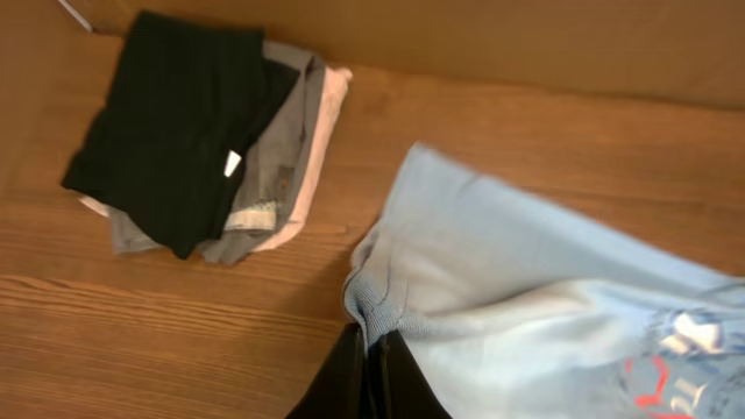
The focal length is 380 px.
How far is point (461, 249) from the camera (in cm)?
49.3
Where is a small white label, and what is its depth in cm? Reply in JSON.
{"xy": [234, 158], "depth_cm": 40.2}
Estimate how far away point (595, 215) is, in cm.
51.8
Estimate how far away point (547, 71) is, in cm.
53.5
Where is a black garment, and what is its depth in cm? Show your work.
Location: (198, 93)
Edge pixels: (132, 219), (226, 29)
Apparent size = sqrt((226 - 132)^2 + (219 - 29)^2) = 212 px
True size: about 23.1 cm
Depth = focal length * true size / apparent size = 380 * 23.1 / 212 = 41.4 cm
